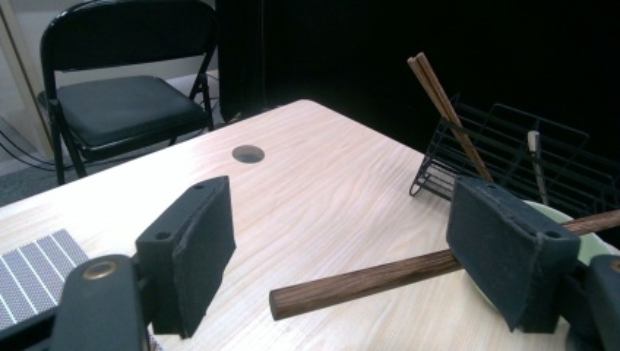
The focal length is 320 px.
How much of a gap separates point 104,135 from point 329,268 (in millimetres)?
796

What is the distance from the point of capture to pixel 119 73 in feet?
4.428

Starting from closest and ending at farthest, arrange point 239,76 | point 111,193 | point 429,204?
point 111,193
point 429,204
point 239,76

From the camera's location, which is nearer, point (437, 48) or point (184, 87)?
point (437, 48)

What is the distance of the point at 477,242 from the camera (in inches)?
3.38

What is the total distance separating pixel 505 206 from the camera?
0.254 feet

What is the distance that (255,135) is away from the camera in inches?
21.22

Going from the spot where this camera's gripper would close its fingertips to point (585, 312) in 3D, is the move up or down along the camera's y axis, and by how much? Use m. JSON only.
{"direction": "down", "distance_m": 0.019}

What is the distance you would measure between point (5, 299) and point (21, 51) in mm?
1230

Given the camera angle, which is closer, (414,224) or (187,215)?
(187,215)

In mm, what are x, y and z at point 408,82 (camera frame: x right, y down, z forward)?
(351, -332, 1134)

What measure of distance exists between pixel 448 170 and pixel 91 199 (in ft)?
1.643

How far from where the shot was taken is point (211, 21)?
2.959 feet

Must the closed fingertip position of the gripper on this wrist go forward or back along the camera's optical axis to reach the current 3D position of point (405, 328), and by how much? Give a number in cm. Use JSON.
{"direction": "forward", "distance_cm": 19.0}

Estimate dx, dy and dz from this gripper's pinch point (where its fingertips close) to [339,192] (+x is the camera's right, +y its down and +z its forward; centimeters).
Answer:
(3.2, 1.7, 33.9)

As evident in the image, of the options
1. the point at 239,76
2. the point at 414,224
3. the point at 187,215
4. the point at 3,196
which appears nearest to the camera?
the point at 187,215

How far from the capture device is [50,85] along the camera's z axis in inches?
28.75

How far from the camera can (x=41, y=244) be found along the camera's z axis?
308 mm

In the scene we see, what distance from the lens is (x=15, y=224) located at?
1.055ft

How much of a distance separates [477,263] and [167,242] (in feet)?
0.256

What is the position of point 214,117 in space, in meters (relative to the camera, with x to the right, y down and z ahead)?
(-0.522, -0.312, 1.714)

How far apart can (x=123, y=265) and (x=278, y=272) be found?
28.2 centimetres

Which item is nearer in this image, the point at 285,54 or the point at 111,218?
the point at 111,218

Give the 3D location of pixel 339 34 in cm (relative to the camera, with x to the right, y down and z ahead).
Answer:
(11.5, -55.6, 124.7)

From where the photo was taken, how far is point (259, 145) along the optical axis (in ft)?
1.687

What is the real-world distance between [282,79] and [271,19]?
0.883 feet

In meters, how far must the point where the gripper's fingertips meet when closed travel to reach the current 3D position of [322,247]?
0.263
